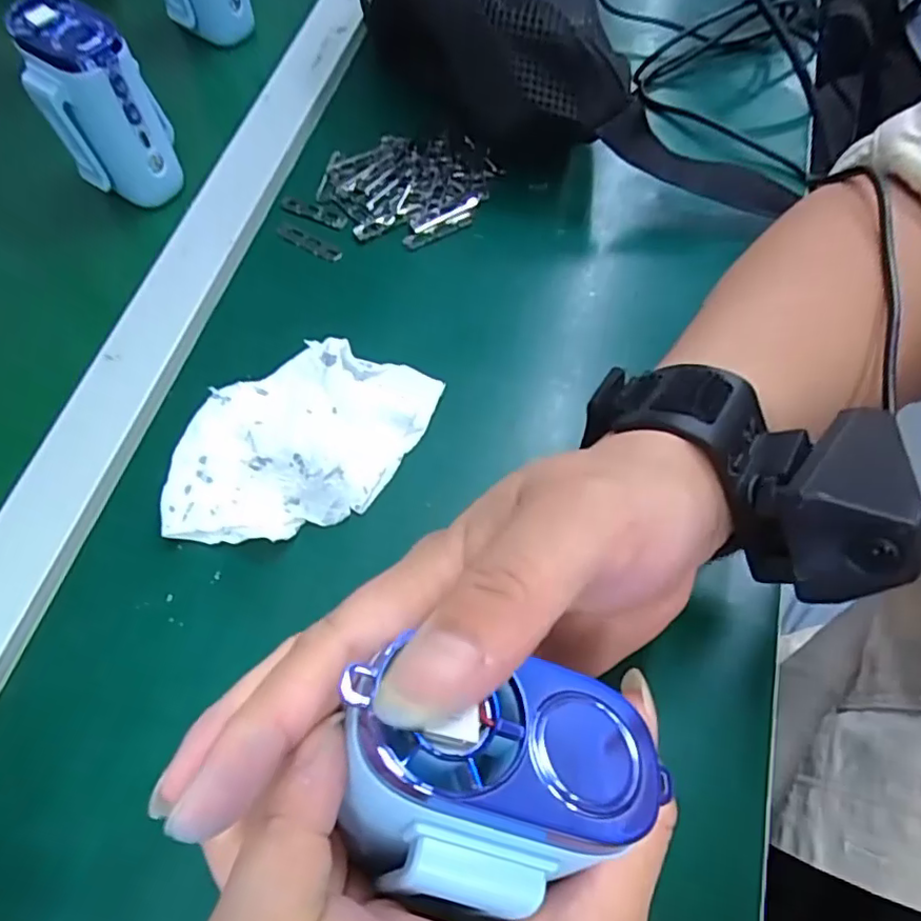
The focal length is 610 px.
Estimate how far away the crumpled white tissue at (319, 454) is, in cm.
27.7
